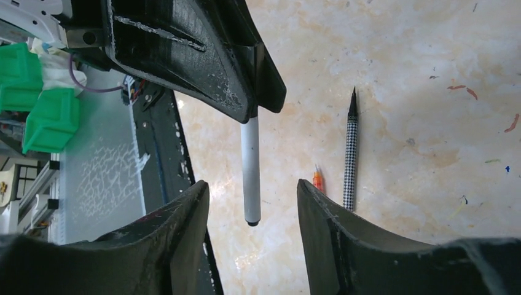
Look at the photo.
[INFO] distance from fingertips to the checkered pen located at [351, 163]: 13 cm
